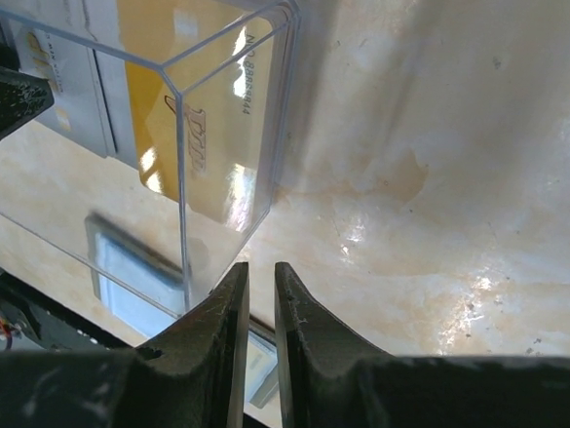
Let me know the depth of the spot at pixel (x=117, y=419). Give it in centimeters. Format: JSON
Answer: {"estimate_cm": 3.2}
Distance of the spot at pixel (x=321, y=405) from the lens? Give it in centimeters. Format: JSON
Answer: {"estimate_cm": 4.7}
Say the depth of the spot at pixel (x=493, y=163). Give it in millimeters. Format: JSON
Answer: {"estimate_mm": 129}
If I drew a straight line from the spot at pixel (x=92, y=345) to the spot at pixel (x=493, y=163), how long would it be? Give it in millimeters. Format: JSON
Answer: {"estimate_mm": 436}
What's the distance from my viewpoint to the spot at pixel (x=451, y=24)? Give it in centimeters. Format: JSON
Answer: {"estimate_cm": 11.2}
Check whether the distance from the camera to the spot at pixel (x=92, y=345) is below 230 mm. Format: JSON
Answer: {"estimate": false}
